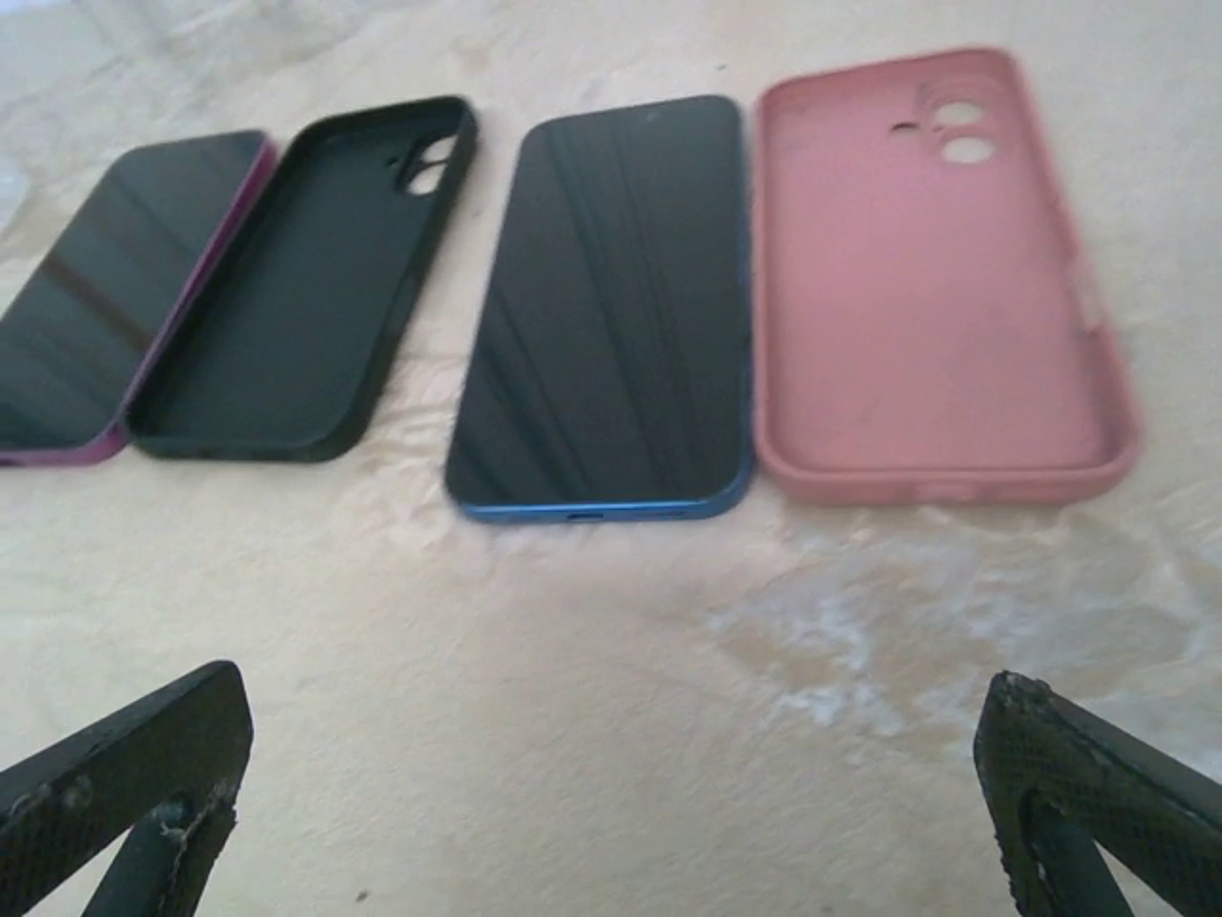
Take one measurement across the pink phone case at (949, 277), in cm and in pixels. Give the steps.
Real size: about 8.0 cm
Endpoints: (755, 279), (1091, 276)
Size in the image = sqrt((1091 - 755)^2 + (279 - 276)^2) = 336 px
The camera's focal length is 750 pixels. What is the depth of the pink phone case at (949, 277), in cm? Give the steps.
Distance = focal length * real size / size in the image = 750 * 8.0 / 336 = 17.9 cm
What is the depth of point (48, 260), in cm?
26.6
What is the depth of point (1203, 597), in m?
0.13
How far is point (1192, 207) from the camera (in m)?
0.19
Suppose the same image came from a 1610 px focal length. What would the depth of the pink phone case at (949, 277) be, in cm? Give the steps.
Distance = focal length * real size / size in the image = 1610 * 8.0 / 336 = 38.3 cm
